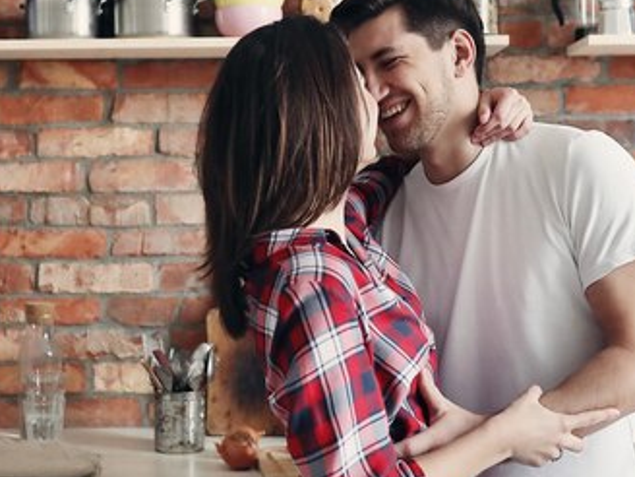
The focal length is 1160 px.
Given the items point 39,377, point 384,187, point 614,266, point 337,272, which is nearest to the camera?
point 337,272

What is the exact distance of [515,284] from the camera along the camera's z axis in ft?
5.61

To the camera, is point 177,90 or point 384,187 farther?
point 177,90

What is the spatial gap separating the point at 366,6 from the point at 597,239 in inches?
19.7

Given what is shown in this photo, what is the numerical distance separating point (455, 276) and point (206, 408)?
1.00m

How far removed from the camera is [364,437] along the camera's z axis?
1.30m

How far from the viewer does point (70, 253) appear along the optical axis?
267 cm

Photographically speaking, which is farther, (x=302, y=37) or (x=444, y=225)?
(x=444, y=225)

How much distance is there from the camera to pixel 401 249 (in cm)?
188

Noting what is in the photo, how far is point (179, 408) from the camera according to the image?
94.8 inches

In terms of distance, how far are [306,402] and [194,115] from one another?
1.49m

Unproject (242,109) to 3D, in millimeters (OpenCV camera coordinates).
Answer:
(-89, -154, 1372)

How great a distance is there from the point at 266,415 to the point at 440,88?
1.08m

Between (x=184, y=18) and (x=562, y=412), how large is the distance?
4.22ft

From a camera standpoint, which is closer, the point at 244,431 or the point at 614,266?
the point at 614,266

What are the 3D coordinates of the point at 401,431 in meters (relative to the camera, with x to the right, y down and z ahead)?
(0.11, 0.25, 1.49)

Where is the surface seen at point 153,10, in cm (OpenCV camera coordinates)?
(-35, -48, 243)

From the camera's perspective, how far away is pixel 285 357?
1.30 metres

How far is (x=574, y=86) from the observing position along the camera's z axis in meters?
2.67

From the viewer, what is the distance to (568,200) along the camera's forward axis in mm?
1691

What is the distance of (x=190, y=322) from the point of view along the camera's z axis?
106 inches

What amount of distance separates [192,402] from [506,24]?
1110mm

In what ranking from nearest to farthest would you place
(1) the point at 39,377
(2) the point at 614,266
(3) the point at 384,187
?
(2) the point at 614,266, (3) the point at 384,187, (1) the point at 39,377
